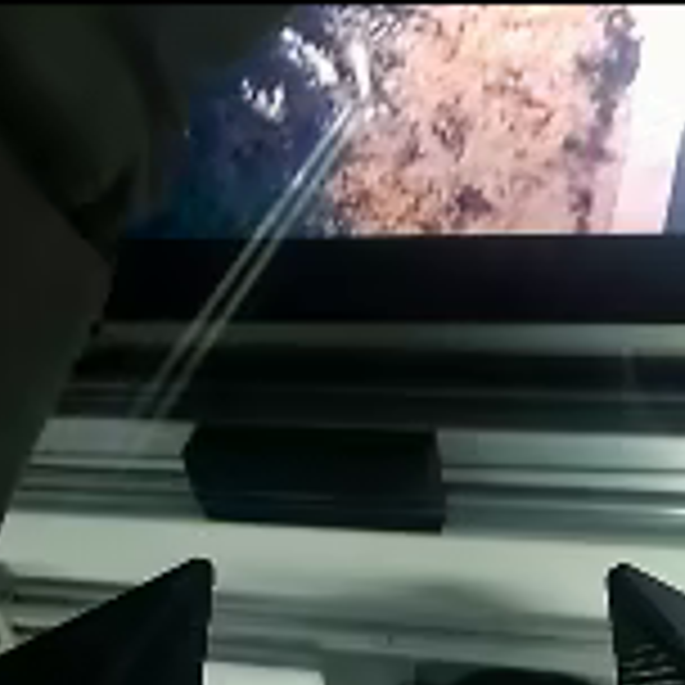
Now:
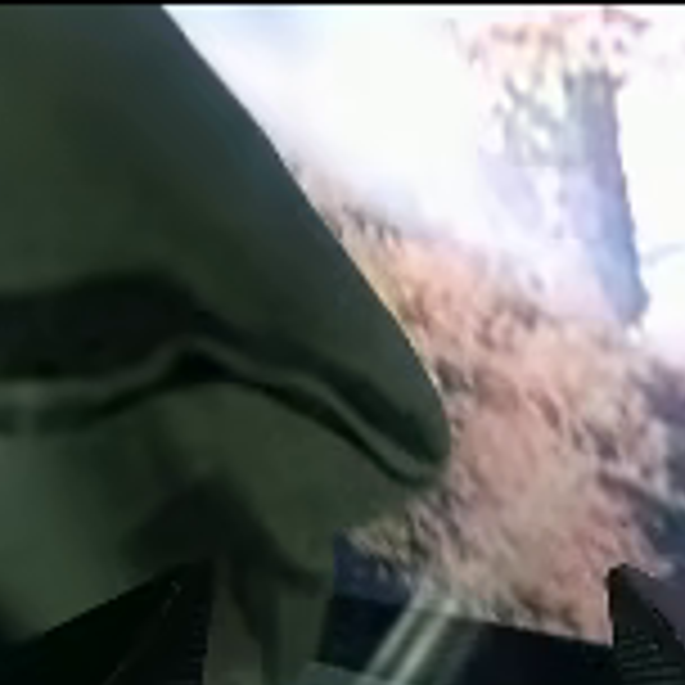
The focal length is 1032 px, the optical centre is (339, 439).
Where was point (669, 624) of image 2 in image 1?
on the gripper
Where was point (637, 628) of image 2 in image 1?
on the gripper
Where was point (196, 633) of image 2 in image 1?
on the gripper
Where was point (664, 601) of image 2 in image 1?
on the gripper
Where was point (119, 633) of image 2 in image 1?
on the gripper
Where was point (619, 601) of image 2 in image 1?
on the gripper
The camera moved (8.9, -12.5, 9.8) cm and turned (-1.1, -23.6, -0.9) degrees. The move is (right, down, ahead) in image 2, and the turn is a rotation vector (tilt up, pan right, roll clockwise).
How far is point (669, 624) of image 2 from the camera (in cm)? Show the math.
Match in image 1: it moves with the camera, so can't triangulate
Estimated depth ≈ 13.8 cm
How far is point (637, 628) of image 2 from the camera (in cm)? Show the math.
Match in image 1: it moves with the camera, so can't triangulate
Estimated depth ≈ 15.0 cm
